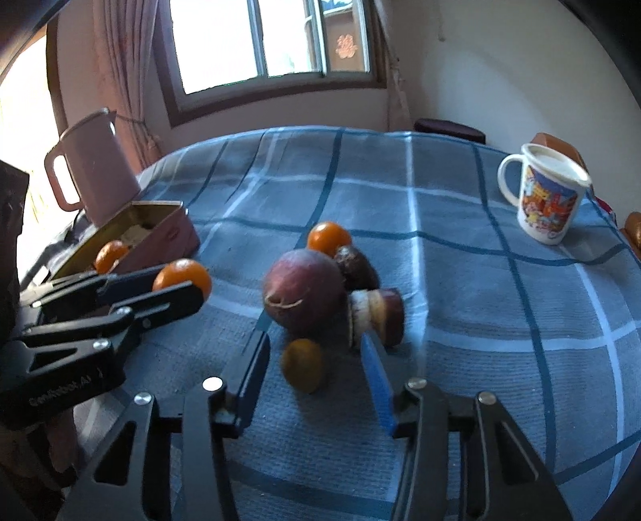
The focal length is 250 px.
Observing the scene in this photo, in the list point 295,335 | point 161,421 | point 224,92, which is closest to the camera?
point 161,421

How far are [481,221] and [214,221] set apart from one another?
1.021ft

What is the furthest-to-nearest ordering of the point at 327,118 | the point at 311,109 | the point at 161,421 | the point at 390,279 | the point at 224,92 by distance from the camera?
the point at 327,118
the point at 311,109
the point at 224,92
the point at 390,279
the point at 161,421

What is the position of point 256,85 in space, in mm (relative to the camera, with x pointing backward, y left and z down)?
(-1106, 332, -1110)

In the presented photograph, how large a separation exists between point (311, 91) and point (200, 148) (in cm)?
134.6

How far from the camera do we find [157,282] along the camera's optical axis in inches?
5.02

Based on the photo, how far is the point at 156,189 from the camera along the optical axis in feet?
1.286

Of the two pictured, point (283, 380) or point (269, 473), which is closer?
point (269, 473)

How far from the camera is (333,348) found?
14.4 cm

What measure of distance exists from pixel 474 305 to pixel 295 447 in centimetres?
15.3

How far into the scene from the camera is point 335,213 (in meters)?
0.255

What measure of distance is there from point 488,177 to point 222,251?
0.346m

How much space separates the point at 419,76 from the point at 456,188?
7.914ft

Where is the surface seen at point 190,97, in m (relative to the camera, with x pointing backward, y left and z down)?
(-0.892, 0.623, -0.897)

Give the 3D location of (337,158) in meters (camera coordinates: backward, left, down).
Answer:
(-0.315, -0.034, -0.162)

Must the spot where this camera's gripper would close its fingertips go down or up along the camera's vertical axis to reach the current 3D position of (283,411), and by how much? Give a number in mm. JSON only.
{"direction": "down", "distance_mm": 39}

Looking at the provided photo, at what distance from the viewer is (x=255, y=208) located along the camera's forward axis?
0.275 meters

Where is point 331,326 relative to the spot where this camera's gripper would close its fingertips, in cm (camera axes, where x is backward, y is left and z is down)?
(-2.5, -1.1, -0.3)

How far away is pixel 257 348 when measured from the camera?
102 mm

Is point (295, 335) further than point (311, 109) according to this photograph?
No

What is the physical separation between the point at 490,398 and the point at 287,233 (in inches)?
8.45

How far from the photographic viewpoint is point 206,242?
0.793ft

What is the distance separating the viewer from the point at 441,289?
0.164 metres

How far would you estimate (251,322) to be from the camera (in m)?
0.166

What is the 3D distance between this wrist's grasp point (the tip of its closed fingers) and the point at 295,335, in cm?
2.8

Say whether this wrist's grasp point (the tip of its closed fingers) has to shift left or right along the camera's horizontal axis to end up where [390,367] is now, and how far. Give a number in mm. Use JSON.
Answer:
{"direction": "right", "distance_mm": 29}

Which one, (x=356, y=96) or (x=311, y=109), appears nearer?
(x=311, y=109)
